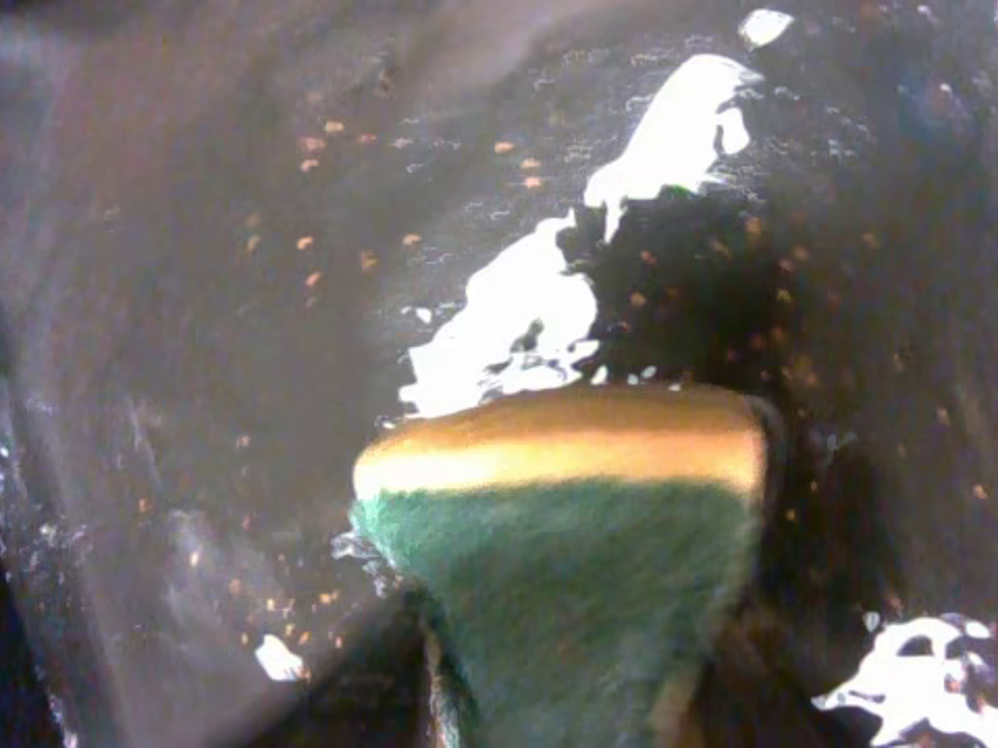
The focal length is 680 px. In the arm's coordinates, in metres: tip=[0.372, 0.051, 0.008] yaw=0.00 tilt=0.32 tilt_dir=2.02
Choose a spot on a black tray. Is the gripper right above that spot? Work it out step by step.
Black tray: at (208, 312)
Where the gripper would land: (553, 618)
Error right in the image ≈ -0.058 m
Error up in the image ≈ 0.042 m
Image right, in the arm's axes = (cos(yaw), sin(yaw)) = (cos(0.00), sin(0.00)) = (1.000, 0.000)
Image up, in the arm's axes = (-sin(yaw), cos(yaw)) = (0.000, 1.000)
Move = error right * image right + error up * image up = -0.058 * (1.000, 0.000) + 0.042 * (0.000, 1.000) = (-0.058, 0.042) m
Target = tip + move = (0.372, 0.051) + (-0.058, 0.042) = (0.314, 0.093) m
Distance to move = sqrt((-0.058)^2 + 0.042^2) = 0.072 m
Lined up (within 0.02 m)? 0.072 >= 0.02, so no
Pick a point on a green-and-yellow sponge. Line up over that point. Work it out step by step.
Green-and-yellow sponge: at (562, 543)
Where the gripper would land: (553, 618)
Error right in the image ≈ 0.003 m
Error up in the image ≈ 0.018 m
Image right, in the arm's axes = (cos(yaw), sin(yaw)) = (cos(0.00), sin(0.00)) = (1.000, 0.000)
Image up, in the arm's axes = (-sin(yaw), cos(yaw)) = (0.000, 1.000)
Move = error right * image right + error up * image up = 0.003 * (1.000, 0.000) + 0.018 * (0.000, 1.000) = (0.003, 0.018) m
Target = tip + move = (0.372, 0.051) + (0.003, 0.018) = (0.375, 0.069) m
Distance to move = sqrt(0.003^2 + 0.018^2) = 0.018 m
Lined up before the move (within 0.02 m)? 0.018 < 0.02, so yes
